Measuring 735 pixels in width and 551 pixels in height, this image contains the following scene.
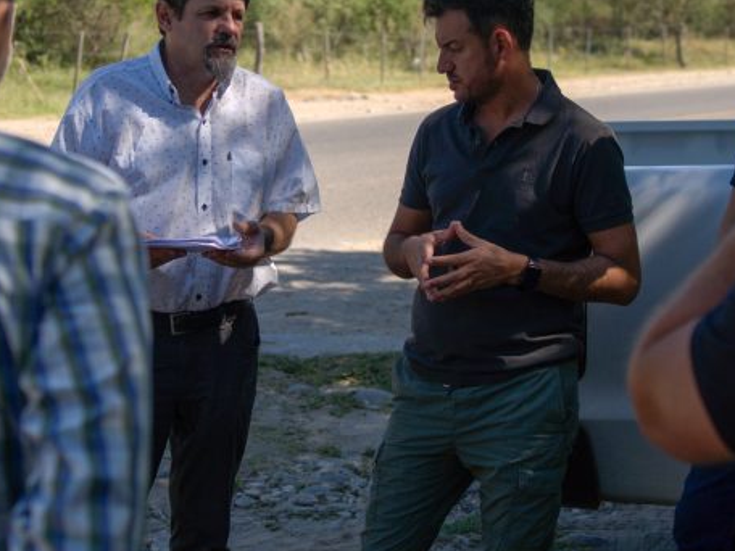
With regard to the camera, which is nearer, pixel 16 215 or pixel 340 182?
pixel 16 215

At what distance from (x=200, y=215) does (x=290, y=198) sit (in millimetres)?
299

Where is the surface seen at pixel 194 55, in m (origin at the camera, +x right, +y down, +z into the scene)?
(-0.48, -0.61, 4.03)

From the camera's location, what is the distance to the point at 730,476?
3430 millimetres

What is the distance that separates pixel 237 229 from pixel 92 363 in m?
2.26

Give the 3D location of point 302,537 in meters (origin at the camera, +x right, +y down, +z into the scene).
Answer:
(-0.23, 0.91, 5.11)

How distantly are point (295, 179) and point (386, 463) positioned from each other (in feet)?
3.05

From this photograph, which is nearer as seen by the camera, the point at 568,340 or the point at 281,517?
the point at 568,340

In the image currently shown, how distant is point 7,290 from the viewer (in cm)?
162

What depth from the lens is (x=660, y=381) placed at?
70.0 inches

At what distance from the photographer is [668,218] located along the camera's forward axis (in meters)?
4.05

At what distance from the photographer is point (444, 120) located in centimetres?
374

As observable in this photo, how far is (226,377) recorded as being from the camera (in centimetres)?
404

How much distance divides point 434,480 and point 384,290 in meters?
5.99

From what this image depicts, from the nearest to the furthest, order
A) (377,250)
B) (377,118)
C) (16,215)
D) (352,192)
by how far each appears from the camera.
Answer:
1. (16,215)
2. (377,250)
3. (352,192)
4. (377,118)

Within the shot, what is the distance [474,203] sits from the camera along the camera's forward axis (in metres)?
3.60

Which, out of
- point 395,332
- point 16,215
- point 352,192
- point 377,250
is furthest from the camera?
point 352,192

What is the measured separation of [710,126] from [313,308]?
12.0 feet

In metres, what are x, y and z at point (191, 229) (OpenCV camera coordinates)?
(-0.48, -0.12, 3.97)

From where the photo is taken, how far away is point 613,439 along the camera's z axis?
3.94 metres

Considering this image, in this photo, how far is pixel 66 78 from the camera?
1128 inches

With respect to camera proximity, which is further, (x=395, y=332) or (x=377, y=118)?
(x=377, y=118)

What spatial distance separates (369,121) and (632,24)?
1454 inches
